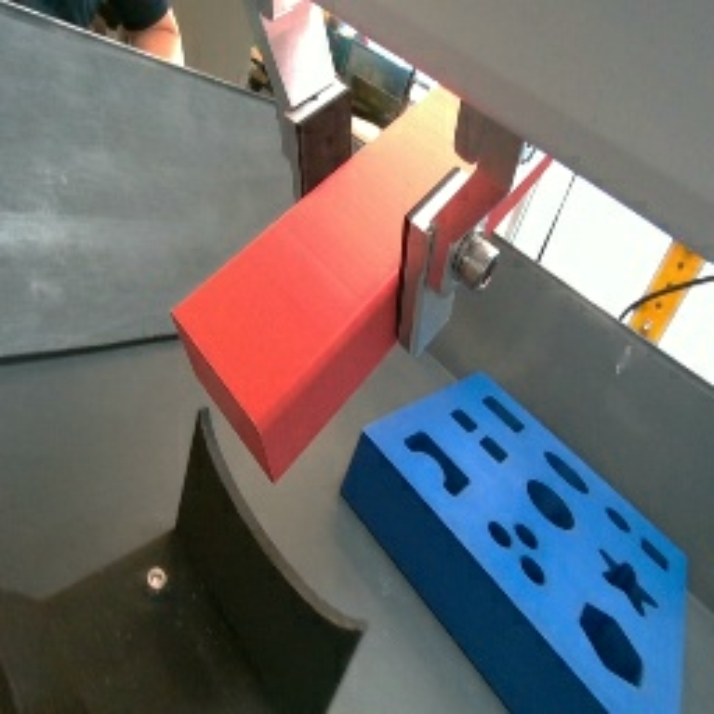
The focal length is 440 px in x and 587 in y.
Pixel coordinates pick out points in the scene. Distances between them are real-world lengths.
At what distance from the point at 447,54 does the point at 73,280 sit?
35.2 centimetres

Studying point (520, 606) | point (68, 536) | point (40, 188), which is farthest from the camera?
point (40, 188)

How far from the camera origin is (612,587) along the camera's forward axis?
1.035ft

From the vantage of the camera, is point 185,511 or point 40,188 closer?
point 185,511

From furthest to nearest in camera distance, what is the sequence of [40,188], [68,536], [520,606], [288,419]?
[40,188]
[520,606]
[68,536]
[288,419]

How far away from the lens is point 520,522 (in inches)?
12.82

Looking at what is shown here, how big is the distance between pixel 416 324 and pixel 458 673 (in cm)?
22.9

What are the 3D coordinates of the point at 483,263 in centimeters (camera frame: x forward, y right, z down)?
(10.9, 3.4, -1.8)

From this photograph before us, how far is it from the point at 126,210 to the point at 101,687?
0.952 ft

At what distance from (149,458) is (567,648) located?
0.281 meters

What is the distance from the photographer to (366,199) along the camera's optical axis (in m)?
0.131

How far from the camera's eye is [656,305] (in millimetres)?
522

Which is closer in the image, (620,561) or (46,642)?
(46,642)

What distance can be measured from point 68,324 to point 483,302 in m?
0.466

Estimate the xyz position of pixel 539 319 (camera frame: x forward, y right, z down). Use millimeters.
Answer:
(544, 239, -35)

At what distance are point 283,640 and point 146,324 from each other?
0.825 ft

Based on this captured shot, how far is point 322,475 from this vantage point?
0.356m

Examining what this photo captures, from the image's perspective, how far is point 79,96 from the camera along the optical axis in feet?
1.189

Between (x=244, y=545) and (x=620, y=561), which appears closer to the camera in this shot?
(x=244, y=545)

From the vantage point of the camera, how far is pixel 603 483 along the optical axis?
1.401 ft

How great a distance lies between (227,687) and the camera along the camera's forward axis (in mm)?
211

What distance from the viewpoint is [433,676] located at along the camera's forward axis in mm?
270

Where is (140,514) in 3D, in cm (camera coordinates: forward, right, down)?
(26.5, -12.8, 7.3)
